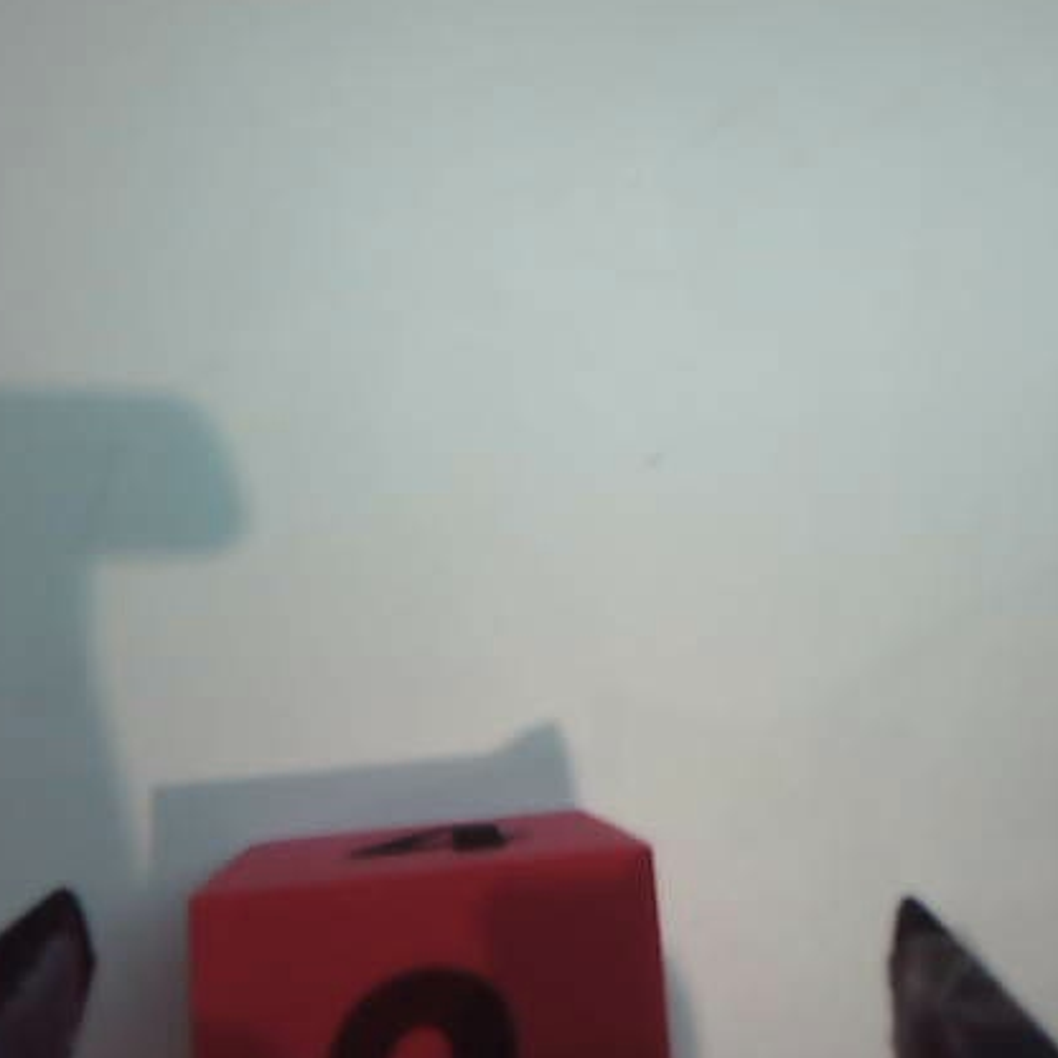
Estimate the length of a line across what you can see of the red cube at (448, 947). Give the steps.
Physical span ≈ 4.9 cm
Edges: (192, 947), (657, 947)
Apparent span = 657 - 192 = 465 px
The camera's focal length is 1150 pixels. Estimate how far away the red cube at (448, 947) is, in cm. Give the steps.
Distance from the camera = focal length × physical span / apparent span = 1150 × 4.9 / 465 = 12.1 cm
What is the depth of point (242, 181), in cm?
19.1
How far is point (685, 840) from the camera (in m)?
0.181
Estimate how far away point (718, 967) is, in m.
0.178
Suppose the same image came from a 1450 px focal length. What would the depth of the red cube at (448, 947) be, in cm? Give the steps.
Distance from the camera = focal length × physical span / apparent span = 1450 × 4.9 / 465 = 15.3 cm
